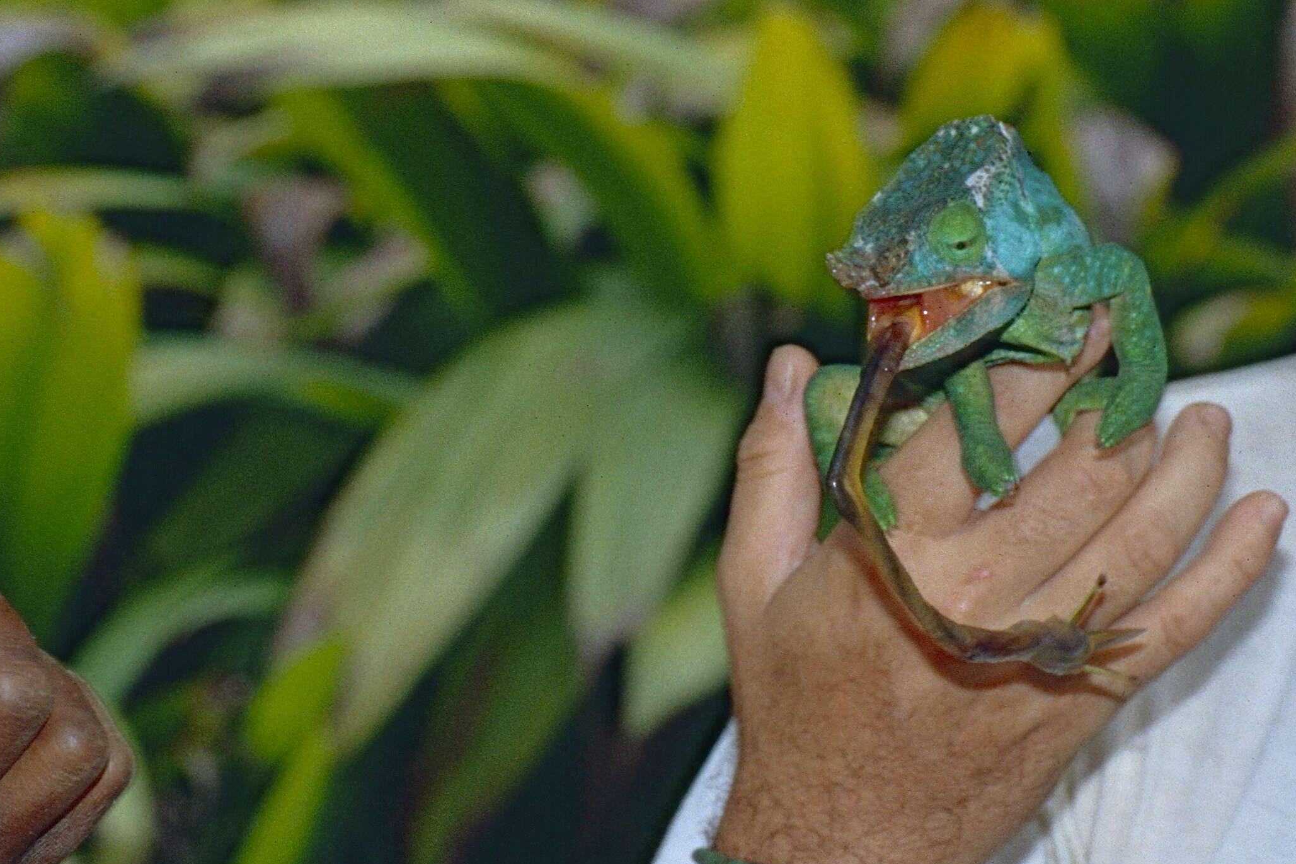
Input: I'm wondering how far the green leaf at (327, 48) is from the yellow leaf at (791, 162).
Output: It comes to 16.7 centimeters.
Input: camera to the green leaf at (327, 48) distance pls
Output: Close to 93.5 centimeters.
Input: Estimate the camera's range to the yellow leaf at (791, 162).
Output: Around 90.9 centimeters.
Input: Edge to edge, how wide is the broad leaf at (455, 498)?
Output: Best guess: 6.3 centimeters.
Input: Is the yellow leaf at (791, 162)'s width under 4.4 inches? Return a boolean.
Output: True
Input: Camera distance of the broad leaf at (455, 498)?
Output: Its depth is about 92.8 centimeters.
